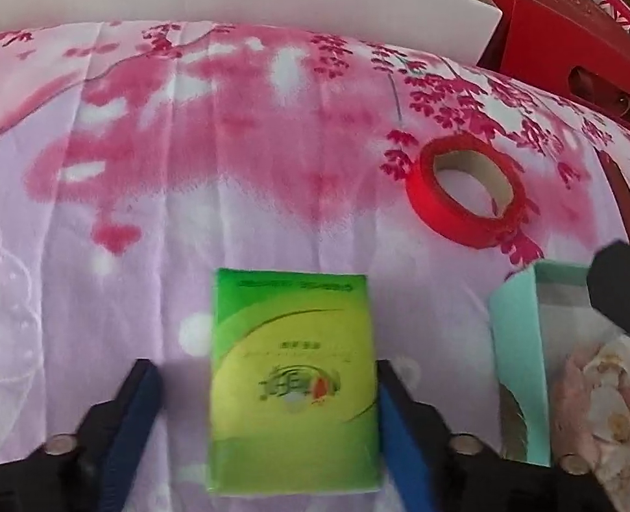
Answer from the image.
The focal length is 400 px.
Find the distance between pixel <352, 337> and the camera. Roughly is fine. 4in.
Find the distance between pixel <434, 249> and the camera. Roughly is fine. 6in.
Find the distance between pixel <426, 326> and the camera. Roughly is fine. 5in.
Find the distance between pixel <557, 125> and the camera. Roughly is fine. 9in.
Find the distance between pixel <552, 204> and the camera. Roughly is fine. 7in.
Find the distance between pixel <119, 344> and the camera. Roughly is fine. 4in.
